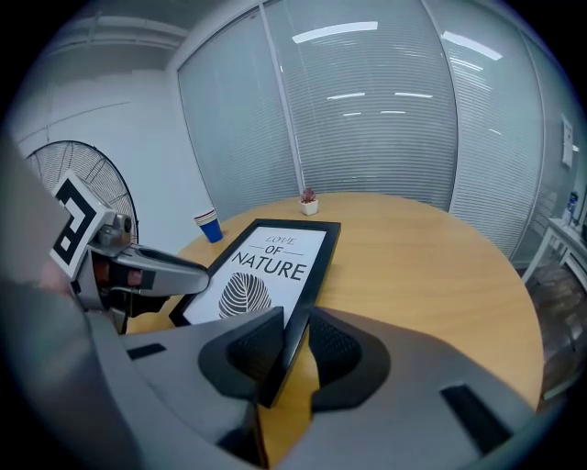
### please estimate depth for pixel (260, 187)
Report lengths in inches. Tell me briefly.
Pixel (260, 187) sits 45.1 in from the camera.

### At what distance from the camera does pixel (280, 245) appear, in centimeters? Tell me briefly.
The distance from the camera to pixel (280, 245) is 18.8 cm.

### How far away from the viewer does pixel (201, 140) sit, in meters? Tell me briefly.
From the viewpoint of this photo, pixel (201, 140) is 1.058 m away.

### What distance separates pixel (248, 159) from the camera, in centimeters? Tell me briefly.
Pixel (248, 159) appears at a camera distance of 103.5 cm.

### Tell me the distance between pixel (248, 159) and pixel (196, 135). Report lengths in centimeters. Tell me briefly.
Pixel (248, 159) and pixel (196, 135) are 70.6 cm apart.

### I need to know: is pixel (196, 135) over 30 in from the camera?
yes

